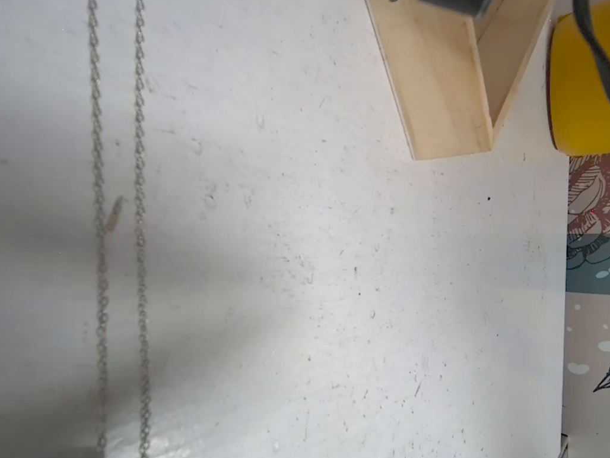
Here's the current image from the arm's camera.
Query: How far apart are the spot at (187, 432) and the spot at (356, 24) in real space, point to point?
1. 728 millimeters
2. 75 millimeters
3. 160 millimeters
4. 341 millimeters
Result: 3. 160 millimeters
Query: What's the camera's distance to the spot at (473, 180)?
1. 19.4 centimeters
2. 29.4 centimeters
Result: 2. 29.4 centimeters
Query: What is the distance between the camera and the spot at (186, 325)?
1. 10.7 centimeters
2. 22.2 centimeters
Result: 1. 10.7 centimeters
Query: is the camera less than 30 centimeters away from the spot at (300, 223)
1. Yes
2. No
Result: 1. Yes
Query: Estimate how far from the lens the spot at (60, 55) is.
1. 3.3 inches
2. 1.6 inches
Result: 1. 3.3 inches
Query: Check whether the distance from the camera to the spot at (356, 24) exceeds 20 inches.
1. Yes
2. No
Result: 2. No
